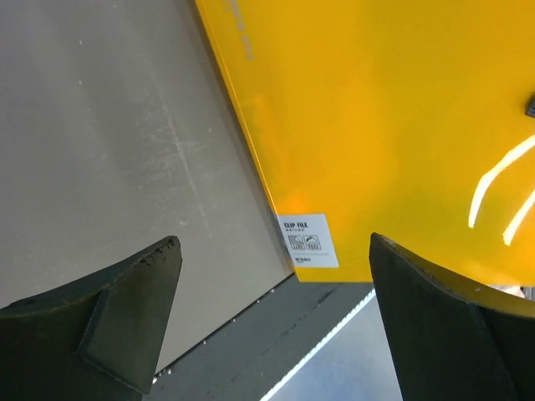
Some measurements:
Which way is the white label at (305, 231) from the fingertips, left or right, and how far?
Looks like 3 cm right.
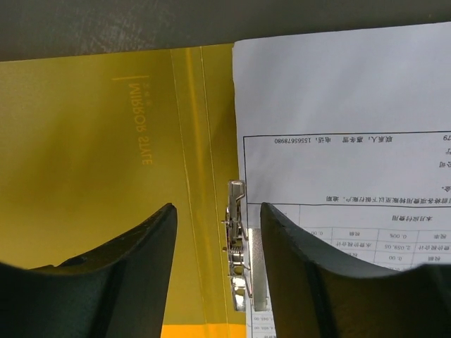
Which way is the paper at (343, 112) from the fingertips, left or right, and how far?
Looks like 7 cm right.
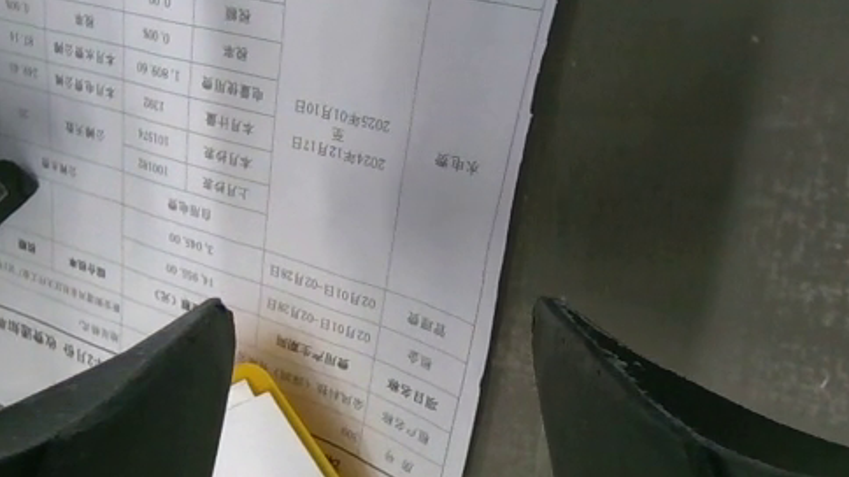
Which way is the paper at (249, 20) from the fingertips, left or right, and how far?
Looks like 3 cm left.
